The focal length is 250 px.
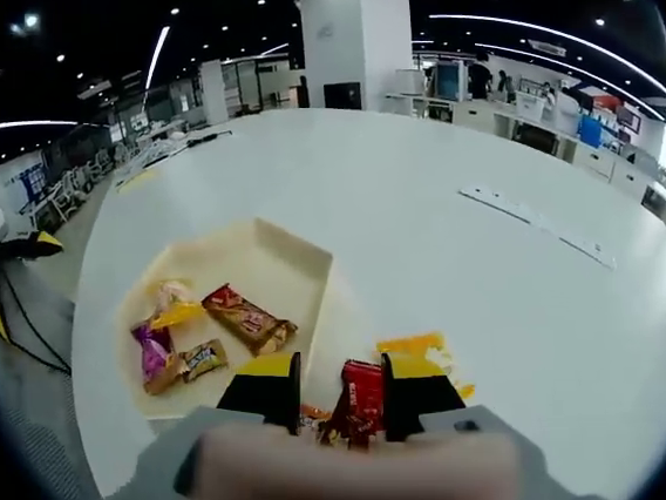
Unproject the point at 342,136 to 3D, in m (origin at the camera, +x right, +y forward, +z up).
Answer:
(0.026, 0.643, 0.317)

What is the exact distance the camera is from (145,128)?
4.083 m

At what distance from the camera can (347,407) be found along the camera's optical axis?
0.386 ft

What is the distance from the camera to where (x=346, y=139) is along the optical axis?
24.23 inches

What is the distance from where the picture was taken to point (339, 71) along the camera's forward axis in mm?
2366

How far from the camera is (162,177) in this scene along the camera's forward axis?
58.1cm

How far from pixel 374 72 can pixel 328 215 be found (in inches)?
109.60

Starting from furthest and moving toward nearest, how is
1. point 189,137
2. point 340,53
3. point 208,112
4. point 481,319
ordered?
point 208,112
point 340,53
point 189,137
point 481,319

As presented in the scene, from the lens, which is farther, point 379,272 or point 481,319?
point 379,272

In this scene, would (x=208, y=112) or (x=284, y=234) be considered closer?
(x=284, y=234)

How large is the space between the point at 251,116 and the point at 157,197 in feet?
4.020

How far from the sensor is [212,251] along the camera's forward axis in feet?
0.826

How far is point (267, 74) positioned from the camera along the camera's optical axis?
16.889 feet

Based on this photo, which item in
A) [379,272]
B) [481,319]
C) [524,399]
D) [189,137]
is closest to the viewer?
[524,399]

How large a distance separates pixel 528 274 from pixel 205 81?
276.78 inches

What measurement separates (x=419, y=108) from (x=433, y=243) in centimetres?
288.0

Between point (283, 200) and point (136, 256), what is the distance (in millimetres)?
246

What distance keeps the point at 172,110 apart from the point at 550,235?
702.7cm

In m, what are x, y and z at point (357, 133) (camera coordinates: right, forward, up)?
(0.068, 0.666, 0.341)

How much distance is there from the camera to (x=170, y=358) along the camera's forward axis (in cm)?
14.2

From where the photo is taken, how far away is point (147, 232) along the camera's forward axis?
13.09 inches

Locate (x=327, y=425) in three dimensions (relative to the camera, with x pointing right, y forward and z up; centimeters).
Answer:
(-0.4, 10.9, -9.4)

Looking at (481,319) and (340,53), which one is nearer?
(481,319)
